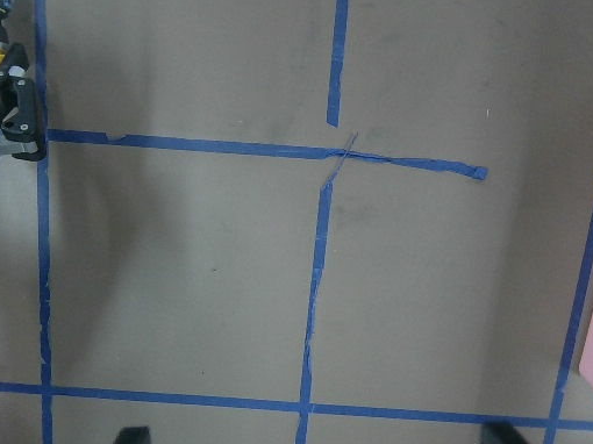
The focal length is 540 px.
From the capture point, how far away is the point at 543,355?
1.640ft

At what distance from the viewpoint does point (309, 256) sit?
474mm

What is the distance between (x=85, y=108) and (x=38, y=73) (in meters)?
0.046

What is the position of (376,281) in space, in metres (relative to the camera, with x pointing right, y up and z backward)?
(0.070, -0.053, -0.481)

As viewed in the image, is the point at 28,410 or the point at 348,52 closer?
the point at 348,52

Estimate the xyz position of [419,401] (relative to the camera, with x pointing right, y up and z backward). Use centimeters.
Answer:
(11.4, -16.8, -50.4)

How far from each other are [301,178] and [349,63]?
0.101 meters

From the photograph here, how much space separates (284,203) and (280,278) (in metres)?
0.067

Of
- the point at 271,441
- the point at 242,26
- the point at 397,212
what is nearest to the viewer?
the point at 242,26

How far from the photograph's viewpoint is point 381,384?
499 mm

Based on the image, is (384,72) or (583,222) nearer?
(384,72)

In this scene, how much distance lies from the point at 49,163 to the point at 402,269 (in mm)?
318

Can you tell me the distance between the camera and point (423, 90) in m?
0.451

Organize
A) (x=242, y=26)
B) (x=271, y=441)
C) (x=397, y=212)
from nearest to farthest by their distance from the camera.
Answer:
(x=242, y=26), (x=397, y=212), (x=271, y=441)

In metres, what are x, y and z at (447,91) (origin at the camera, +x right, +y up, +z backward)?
(0.123, 0.107, -0.452)

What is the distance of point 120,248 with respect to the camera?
0.467 m

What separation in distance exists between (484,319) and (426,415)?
0.107 metres

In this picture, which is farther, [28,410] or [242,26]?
[28,410]

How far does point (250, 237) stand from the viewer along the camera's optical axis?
1.539 ft

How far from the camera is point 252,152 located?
17.94 inches

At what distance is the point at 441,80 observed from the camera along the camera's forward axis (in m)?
0.451

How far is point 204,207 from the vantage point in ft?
1.518

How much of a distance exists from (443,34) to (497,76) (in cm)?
5.6
